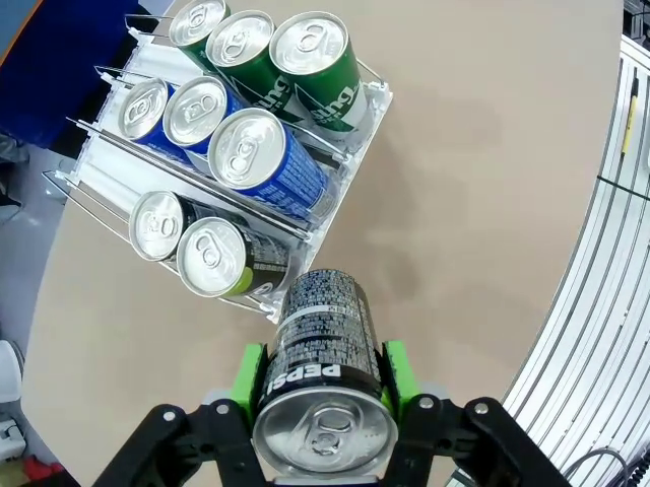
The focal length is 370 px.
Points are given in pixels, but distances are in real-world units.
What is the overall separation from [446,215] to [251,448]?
27.9 cm

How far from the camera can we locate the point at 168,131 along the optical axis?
227 mm

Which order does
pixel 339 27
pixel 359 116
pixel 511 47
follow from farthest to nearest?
pixel 511 47 → pixel 359 116 → pixel 339 27

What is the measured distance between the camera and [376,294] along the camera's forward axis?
12.91 inches

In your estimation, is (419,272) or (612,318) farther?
(612,318)

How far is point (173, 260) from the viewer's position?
0.248m

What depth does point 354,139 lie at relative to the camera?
0.318m

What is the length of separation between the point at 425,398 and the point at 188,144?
0.668 ft

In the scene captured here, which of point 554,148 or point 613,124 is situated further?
point 613,124

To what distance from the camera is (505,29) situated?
1.040ft

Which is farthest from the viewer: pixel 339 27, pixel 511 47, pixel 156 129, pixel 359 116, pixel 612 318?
pixel 612 318

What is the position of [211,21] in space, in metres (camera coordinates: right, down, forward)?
(-0.087, -0.170, 0.231)

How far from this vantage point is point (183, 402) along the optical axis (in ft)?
1.198

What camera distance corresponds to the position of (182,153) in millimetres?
276

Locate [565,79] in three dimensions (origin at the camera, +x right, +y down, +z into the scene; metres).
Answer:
(0.251, -0.176, 0.299)

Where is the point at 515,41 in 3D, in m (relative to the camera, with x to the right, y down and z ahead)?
(0.203, -0.222, 0.314)

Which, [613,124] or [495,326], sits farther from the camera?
[613,124]

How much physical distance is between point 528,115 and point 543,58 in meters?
0.079

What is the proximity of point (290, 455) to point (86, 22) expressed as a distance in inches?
24.40

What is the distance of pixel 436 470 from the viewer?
296 mm

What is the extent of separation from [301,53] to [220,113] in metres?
0.064

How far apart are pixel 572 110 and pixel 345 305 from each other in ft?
1.065

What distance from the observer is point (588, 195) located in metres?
0.287
